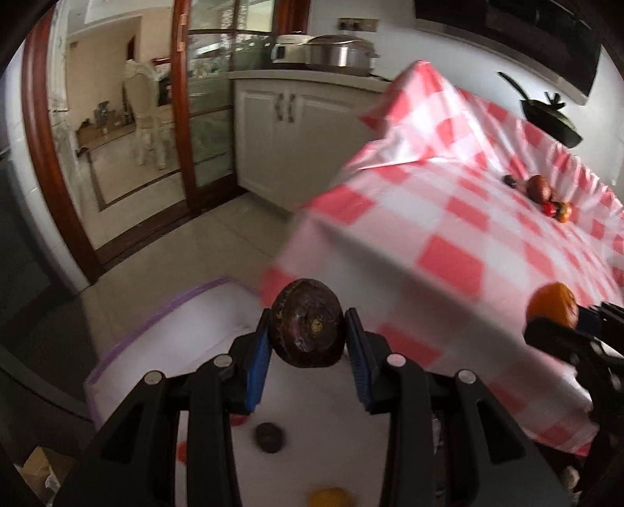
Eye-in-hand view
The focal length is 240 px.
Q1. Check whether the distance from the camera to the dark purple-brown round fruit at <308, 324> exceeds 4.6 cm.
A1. yes

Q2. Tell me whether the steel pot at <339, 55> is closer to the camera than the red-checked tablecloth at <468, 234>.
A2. no

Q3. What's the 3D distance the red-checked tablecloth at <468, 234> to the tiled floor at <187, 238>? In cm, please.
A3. 125.9 cm

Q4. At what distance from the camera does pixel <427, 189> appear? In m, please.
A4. 0.251 m

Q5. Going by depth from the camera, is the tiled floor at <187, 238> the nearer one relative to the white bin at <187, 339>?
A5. no

